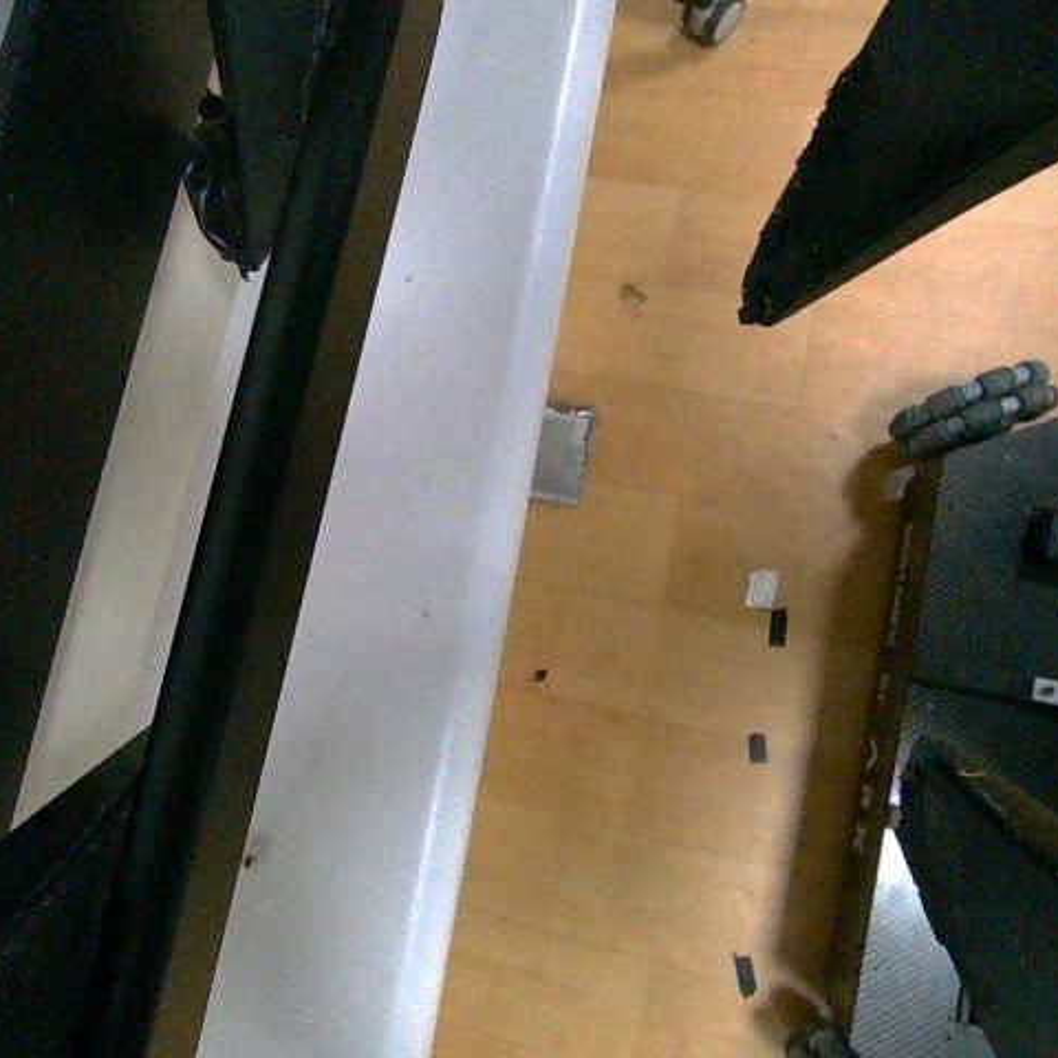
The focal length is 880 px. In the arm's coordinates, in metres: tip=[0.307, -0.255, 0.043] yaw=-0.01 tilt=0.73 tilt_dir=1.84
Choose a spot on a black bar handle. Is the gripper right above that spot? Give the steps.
Black bar handle: at (245, 664)
Spot straight below the gripper: (645, 704)
Gap right in the picture ≈ -0.021 m
Gap up in the picture ≈ 0.005 m
Picture right, in the arm's axes = (cos(yaw), sin(yaw)) = (cos(-0.01), sin(-0.01)) = (1.000, -0.010)
Picture up, in the arm's axes = (-sin(yaw), cos(yaw)) = (0.010, 1.000)
Move = gap right · picture right + gap up · picture up = -0.021 · (1.000, -0.010) + 0.005 · (0.010, 1.000) = (-0.021, 0.005) m
Target = tip + move = (0.307, -0.255) + (-0.021, 0.005) = (0.286, -0.250) m
Distance to move = √((-0.021)² + 0.005²) = 0.022 m
Lined up (within 0.02 m)? 0.022 ≥ 0.02, so no
